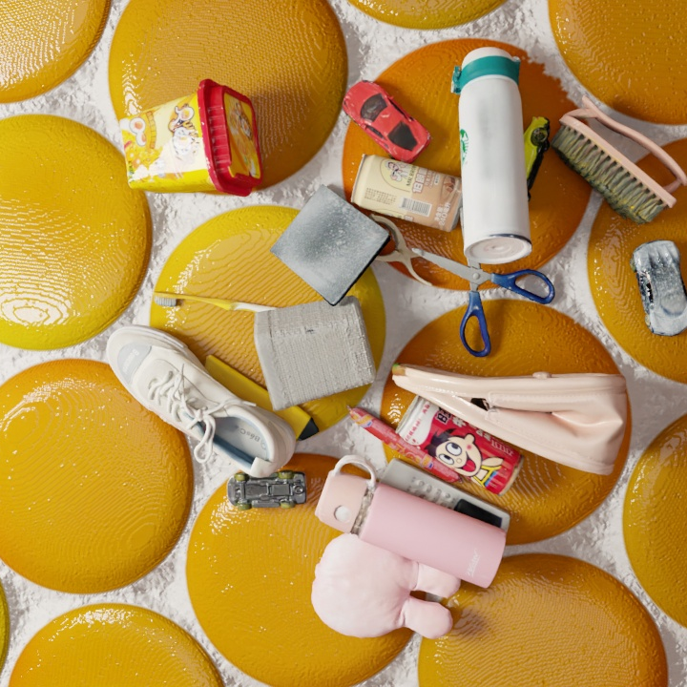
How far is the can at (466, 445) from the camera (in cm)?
95.3
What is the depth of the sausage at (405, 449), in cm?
97.6
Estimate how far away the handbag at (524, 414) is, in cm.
88.9
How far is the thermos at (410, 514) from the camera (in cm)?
93.3
